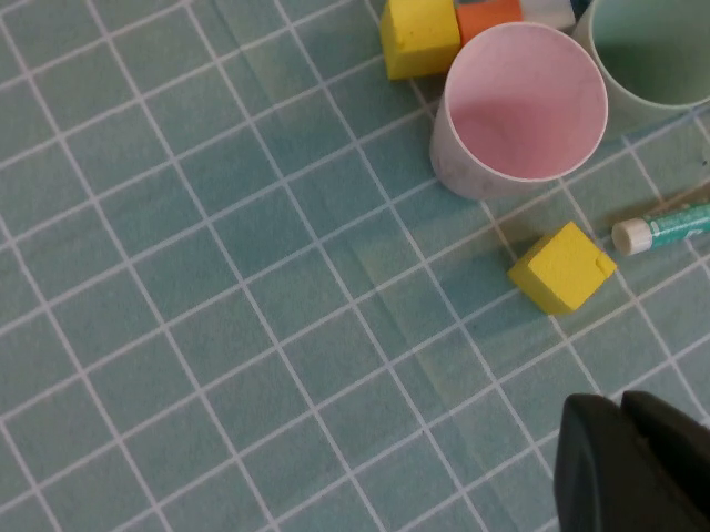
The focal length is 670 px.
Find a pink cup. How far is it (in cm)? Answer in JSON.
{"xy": [521, 105], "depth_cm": 37.3}
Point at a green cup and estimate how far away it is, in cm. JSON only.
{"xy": [655, 57], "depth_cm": 38.6}
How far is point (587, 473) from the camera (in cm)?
9.5
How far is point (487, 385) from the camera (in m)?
0.382
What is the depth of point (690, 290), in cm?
40.1
